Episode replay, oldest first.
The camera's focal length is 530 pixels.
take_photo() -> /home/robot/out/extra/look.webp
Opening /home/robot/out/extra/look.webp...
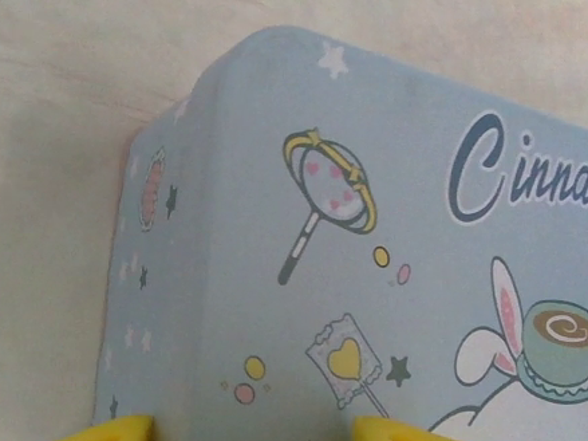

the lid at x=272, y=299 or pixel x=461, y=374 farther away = pixel x=461, y=374
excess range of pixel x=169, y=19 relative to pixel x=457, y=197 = 40 millimeters
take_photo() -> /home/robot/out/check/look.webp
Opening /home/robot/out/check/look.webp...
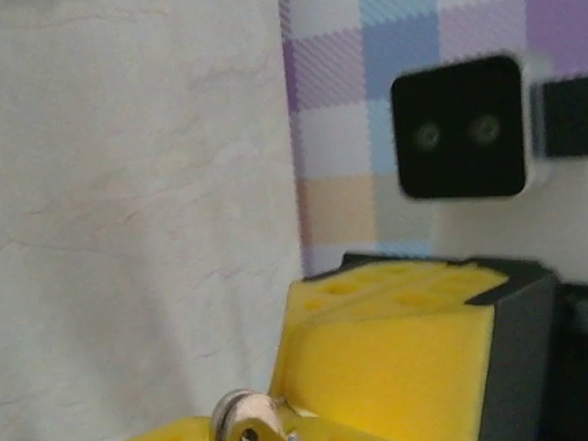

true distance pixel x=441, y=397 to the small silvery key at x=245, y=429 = 36 millimeters
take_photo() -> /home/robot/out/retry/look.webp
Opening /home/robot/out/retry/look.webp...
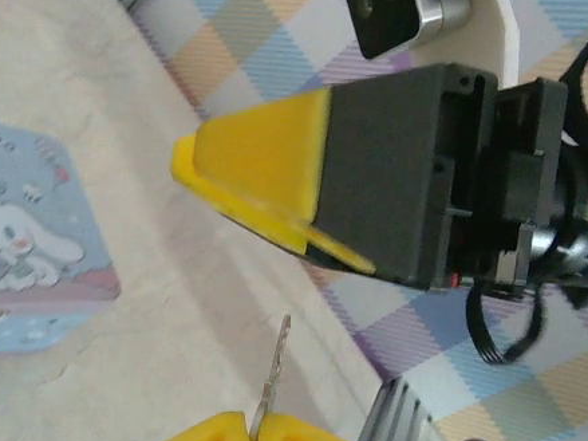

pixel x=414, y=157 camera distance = 143 millimeters
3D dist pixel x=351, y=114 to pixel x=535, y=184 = 59 millimeters
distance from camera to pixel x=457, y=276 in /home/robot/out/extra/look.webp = 110 millimeters
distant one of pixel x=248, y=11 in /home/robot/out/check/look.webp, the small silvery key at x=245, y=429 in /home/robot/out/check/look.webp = pixel x=248, y=11 in /home/robot/out/check/look.webp
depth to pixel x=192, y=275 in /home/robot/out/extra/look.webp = 84 millimeters
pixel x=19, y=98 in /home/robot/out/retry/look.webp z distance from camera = 471 millimeters
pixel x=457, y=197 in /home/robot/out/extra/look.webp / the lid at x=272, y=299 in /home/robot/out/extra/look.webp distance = 46 millimeters
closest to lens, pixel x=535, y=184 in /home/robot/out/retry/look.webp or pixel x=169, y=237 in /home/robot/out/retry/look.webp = pixel x=535, y=184 in /home/robot/out/retry/look.webp
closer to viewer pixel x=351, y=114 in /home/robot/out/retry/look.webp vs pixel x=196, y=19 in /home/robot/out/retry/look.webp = pixel x=351, y=114 in /home/robot/out/retry/look.webp
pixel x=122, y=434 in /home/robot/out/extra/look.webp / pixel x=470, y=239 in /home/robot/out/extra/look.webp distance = 78 millimeters
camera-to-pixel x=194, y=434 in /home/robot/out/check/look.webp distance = 80 millimeters
